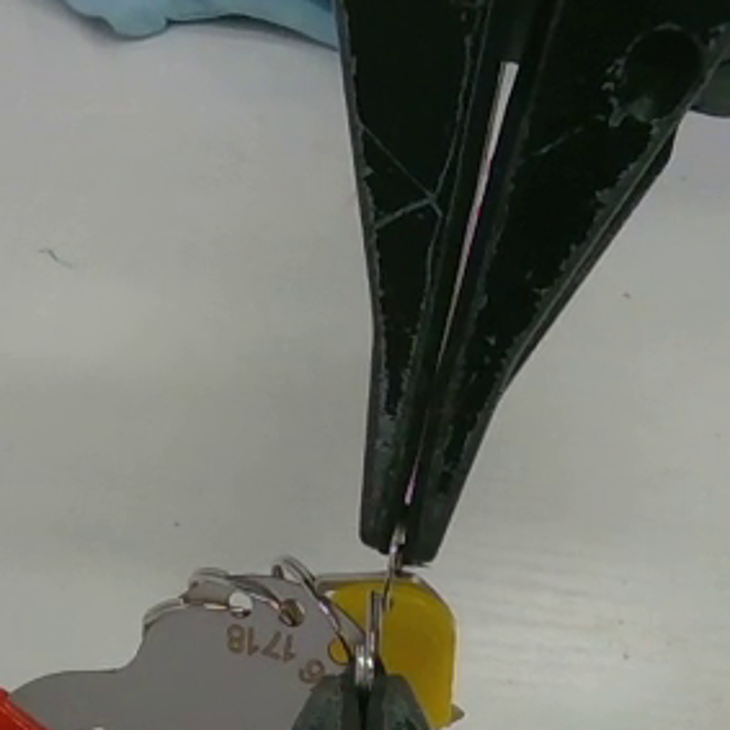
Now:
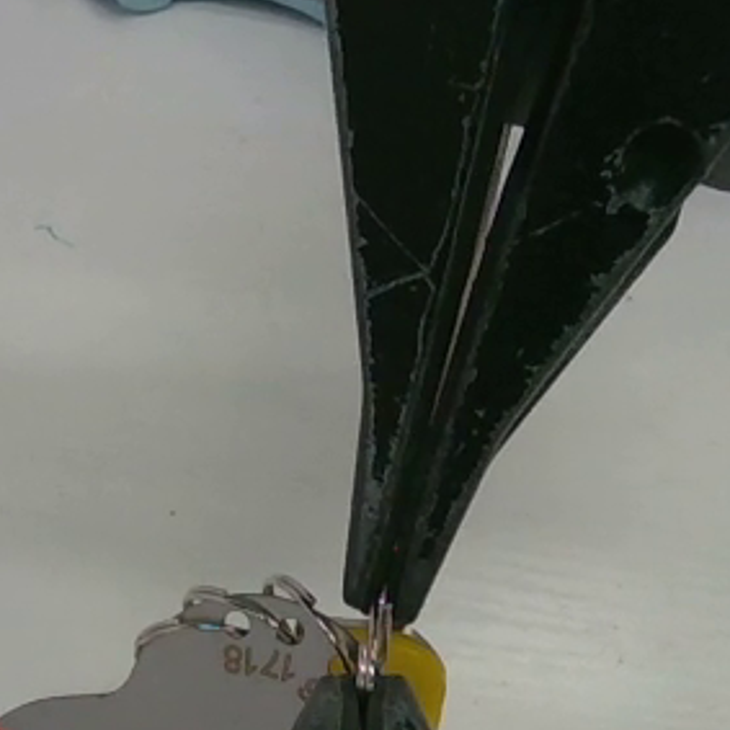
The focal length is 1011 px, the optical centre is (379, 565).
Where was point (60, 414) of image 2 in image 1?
[66, 432]
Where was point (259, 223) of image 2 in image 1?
[257, 237]
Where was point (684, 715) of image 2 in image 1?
[692, 708]
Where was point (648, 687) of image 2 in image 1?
[655, 681]
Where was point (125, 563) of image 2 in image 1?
[132, 576]
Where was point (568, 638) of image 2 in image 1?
[574, 635]
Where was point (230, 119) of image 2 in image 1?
[227, 138]
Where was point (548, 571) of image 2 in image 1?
[551, 569]
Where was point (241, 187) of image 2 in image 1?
[238, 203]
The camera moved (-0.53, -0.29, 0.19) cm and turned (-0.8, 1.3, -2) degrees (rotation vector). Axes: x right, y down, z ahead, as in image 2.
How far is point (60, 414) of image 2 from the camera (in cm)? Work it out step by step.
In image 1: (66, 432)
Lens distortion: small
With the camera's turn undone = (66, 432) rotated by (0.8, -1.3, 2) degrees = (45, 405)
Shift in x = 45 - 60 = -15 px
Pixels from centre = 45 - 379 = -334 px
Depth = (focal length * move right - pixels from centre * move ahead) / shift = (1011 * (-0.53) - (-334) * 0.19) / (-15) = (-535.83 - (-63.46)) / (-15) = -472.37 / (-15) = 31.5 cm
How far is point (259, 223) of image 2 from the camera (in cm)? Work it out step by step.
In image 1: (257, 237)
Lens distortion: small
With the camera's turn undone = (257, 237) rotated by (0.8, -1.3, 2) degrees = (245, 216)
Shift in x = 245 - 259 = -14 px
Pixels from centre = 245 - 379 = -134 px
Depth = (focal length * move right - pixels from centre * move ahead) / shift = (1011 * (-0.53) - (-134) * 0.19) / (-14) = (-535.83 - (-25.46)) / (-14) = -510.37 / (-14) = 36.5 cm
